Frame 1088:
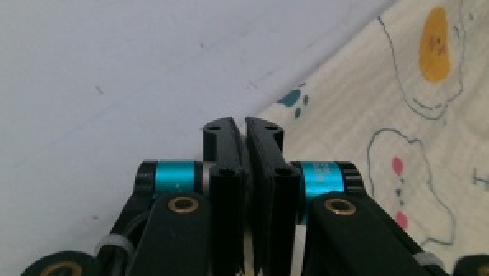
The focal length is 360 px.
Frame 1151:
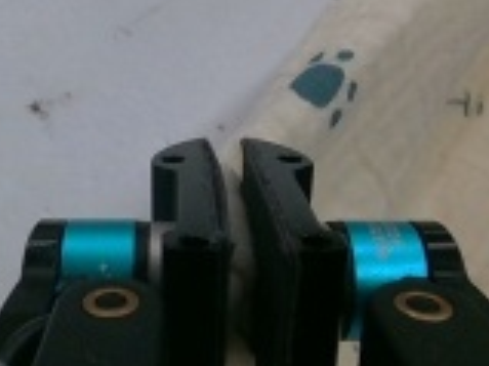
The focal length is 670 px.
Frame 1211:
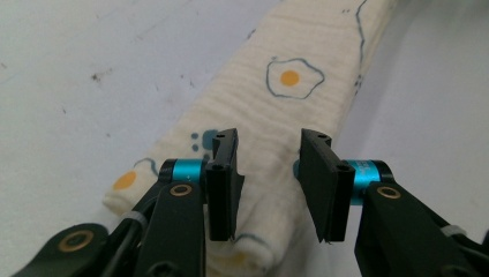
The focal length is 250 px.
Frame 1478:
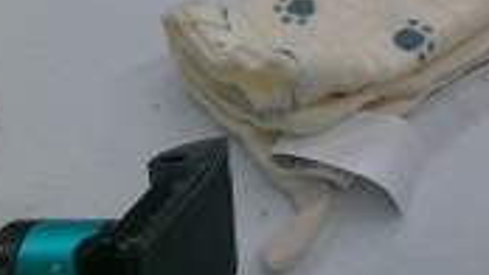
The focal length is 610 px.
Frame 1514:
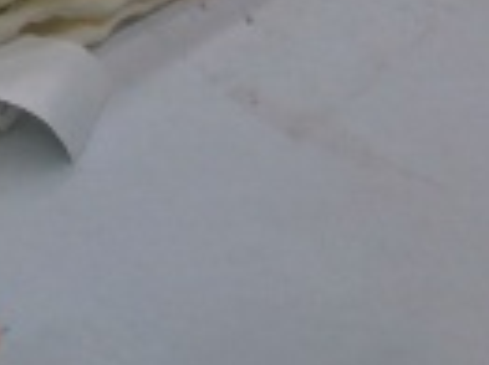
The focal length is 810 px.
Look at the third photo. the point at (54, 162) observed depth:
5.0 inches
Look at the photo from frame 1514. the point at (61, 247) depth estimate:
6.9 inches
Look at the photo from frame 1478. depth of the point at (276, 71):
6.9 inches
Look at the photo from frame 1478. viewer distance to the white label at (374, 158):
7.1 inches
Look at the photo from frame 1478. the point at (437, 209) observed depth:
7.1 inches
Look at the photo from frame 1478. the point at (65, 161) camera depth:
8.2 inches
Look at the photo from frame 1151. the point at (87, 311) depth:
2.7 inches
